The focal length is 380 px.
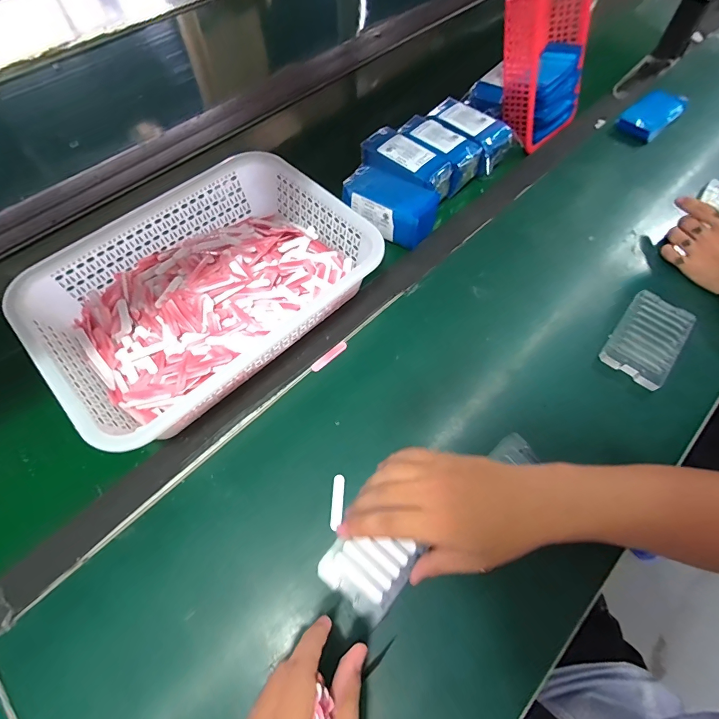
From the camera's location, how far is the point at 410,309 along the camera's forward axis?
0.48 meters

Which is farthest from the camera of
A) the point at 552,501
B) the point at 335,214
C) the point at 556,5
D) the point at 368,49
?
the point at 368,49

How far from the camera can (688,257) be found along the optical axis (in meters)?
0.50

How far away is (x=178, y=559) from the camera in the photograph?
0.36 m

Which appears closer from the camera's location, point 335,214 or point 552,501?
point 552,501

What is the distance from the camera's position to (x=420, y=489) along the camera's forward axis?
302 millimetres

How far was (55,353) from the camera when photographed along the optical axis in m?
0.39

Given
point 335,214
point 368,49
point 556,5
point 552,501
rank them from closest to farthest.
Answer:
1. point 552,501
2. point 335,214
3. point 556,5
4. point 368,49

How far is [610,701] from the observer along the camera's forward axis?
359 mm

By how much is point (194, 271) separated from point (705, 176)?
2.559ft

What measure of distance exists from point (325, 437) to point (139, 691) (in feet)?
0.84

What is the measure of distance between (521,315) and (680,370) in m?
0.18

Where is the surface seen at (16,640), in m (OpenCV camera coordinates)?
(-0.291, 0.239, 0.323)

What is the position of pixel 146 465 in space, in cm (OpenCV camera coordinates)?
(-22.4, 11.1, 39.9)

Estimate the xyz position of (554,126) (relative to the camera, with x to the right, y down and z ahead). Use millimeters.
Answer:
(332, -396, 645)

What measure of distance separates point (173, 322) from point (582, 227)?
22.61 inches

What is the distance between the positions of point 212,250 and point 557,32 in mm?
644

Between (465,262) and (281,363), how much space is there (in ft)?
0.93

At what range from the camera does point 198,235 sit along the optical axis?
51.8 centimetres

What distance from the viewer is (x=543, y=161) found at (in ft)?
2.03

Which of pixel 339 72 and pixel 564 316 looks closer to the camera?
pixel 564 316

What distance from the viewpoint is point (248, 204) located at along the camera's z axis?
1.784 ft

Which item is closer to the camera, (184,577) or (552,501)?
(552,501)
